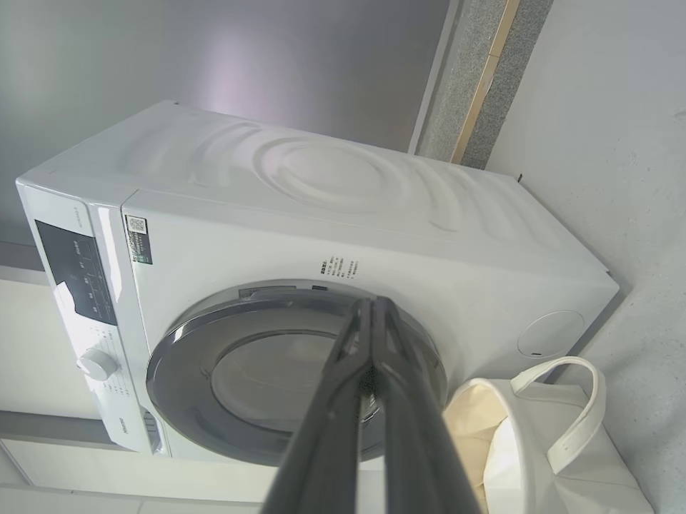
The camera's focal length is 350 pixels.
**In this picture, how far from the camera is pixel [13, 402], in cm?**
About 161.4 centimeters.

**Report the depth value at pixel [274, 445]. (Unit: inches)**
Looks like 27.5 inches.

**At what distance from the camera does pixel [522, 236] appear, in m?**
Pixel [522, 236] sits about 0.561 meters away.

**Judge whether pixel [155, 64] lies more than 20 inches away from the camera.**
Yes

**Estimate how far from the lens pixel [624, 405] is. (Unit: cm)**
I'd say 48.2 centimeters.

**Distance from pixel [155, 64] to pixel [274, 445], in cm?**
It's about 118.4 centimeters.

